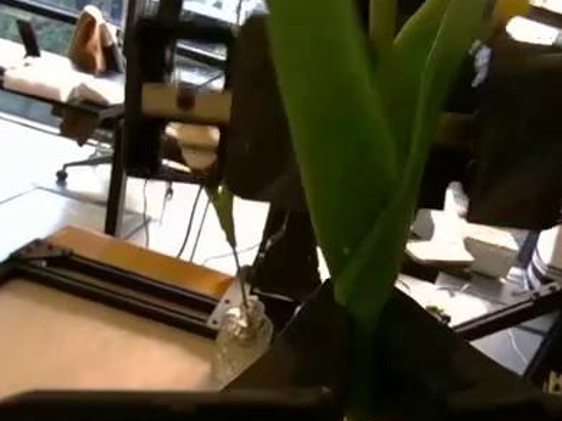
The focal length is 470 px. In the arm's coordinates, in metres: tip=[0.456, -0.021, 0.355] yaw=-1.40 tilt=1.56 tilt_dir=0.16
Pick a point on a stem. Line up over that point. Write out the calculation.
Stem: pixel (357, 173)
Spot straight below the gripper: (358, 301)
Gap right in the image ≈ -0.011 m
Gap up in the image ≈ -0.010 m, ignoring height (the point only appears above the landing spot because of the viewpoint)
Image right, in the arm's axes = (cos(yaw), sin(yaw)) = (cos(-1.40), sin(-1.40)) = (0.170, -0.985)
Image up, in the arm's axes = (-sin(yaw), cos(yaw)) = (0.985, 0.170)
Move = gap right * image right + gap up * image up = -0.011 * (0.170, -0.985) + (-0.010) * (0.985, 0.170) = (-0.012, 0.009) m
Target = tip + move = (0.456, -0.021) + (-0.012, 0.009) = (0.444, -0.012) m
Distance to move = sqrt((-0.012)^2 + 0.009^2) = 0.015 m
Already lined up (within 0.02 m)? 0.015 < 0.02, so yes
